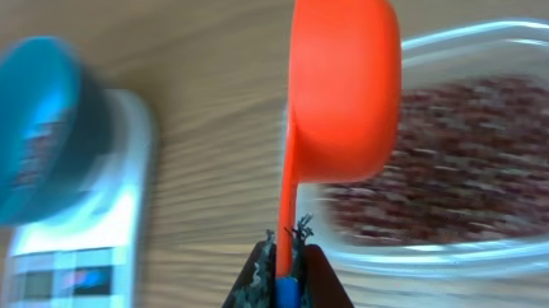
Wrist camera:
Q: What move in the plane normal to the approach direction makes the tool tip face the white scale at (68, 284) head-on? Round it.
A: Left: 8 inches, then down: 8 inches.
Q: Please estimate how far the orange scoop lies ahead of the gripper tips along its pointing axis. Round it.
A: 1 inch.
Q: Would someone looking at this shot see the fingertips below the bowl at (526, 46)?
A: Yes.
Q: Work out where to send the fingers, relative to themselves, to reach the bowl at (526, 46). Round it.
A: Right: 5 inches, then up: 1 inch, then forward: 5 inches.
